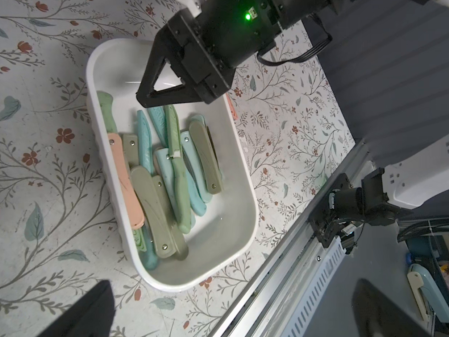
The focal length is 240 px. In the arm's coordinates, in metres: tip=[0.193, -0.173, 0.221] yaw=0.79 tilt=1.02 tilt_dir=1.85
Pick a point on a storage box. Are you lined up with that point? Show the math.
Storage box: at (125, 64)
Going straight down, the gripper lands at: (103, 268)
Error right in the image ≈ -0.022 m (as if seen from straight overhead; perspective puts the point's pixel right of the landing spot)
Error up in the image ≈ 0.195 m
Image right, in the arm's axes = (cos(yaw), sin(yaw)) = (cos(0.79), sin(0.79)) = (0.704, 0.710)
Image up, in the arm's axes = (-sin(yaw), cos(yaw)) = (-0.710, 0.704)
Move = error right * image right + error up * image up = -0.022 * (0.704, 0.710) + 0.195 * (-0.710, 0.704) = (-0.154, 0.122) m
Target = tip + move = (0.193, -0.173) + (-0.154, 0.122) = (0.039, -0.051) m
Length of the move = sqrt((-0.154)^2 + 0.122^2) = 0.196 m
Lined up (within 0.02 m)? 0.196 >= 0.02, so no
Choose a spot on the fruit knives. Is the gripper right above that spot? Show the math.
Fruit knives: at (179, 176)
Going straight down, the gripper lands at: (103, 268)
Error right in the image ≈ 0.065 m
Error up in the image ≈ 0.097 m
Image right, in the arm's axes = (cos(yaw), sin(yaw)) = (cos(0.79), sin(0.79)) = (0.704, 0.710)
Image up, in the arm's axes = (-sin(yaw), cos(yaw)) = (-0.710, 0.704)
Move = error right * image right + error up * image up = 0.065 * (0.704, 0.710) + 0.097 * (-0.710, 0.704) = (-0.023, 0.114) m
Target = tip + move = (0.193, -0.173) + (-0.023, 0.114) = (0.170, -0.059) m
Length of the move = sqrt((-0.023)^2 + 0.114^2) = 0.116 m
Lined up (within 0.02 m)? 0.116 >= 0.02, so no
